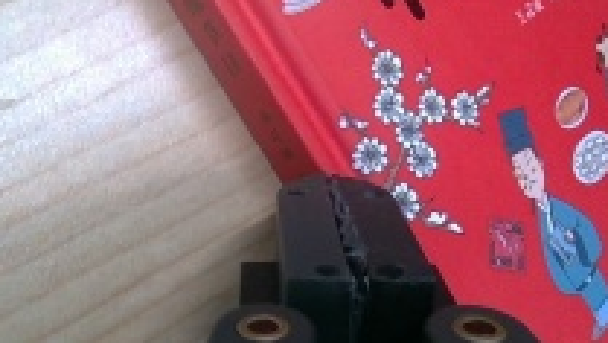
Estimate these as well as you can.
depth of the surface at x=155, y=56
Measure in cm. 11 cm
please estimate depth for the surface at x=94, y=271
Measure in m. 0.09 m
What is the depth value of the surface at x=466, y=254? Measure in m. 0.11 m
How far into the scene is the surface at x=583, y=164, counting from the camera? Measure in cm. 14 cm
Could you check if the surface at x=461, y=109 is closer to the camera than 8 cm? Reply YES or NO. NO
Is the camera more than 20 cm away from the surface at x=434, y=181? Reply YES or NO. NO
